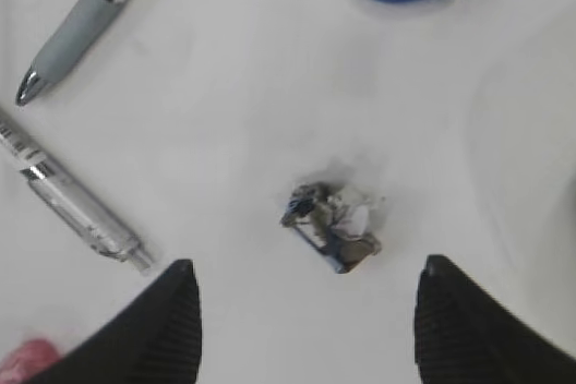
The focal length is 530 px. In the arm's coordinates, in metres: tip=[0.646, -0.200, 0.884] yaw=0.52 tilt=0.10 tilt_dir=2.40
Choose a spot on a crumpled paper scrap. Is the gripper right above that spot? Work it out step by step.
Crumpled paper scrap: at (333, 222)
Going straight down, the gripper lands at: (308, 147)
Error right in the image ≈ 0.009 m
Error up in the image ≈ -0.022 m
Image right, in the arm's axes = (cos(yaw), sin(yaw)) = (cos(0.52), sin(0.52)) = (0.868, 0.497)
Image up, in the arm's axes = (-sin(yaw), cos(yaw)) = (-0.497, 0.868)
Move = error right × image right + error up × image up = 0.009 × (0.868, 0.497) + (-0.022) × (-0.497, 0.868) = (0.019, -0.015) m
Goal = tip + move = (0.646, -0.200) + (0.019, -0.015) = (0.665, -0.215) m
Length of the move = √(0.019² + (-0.015)²) = 0.024 m
Lined up (within 0.02 m)? 0.024 ≥ 0.02, so no
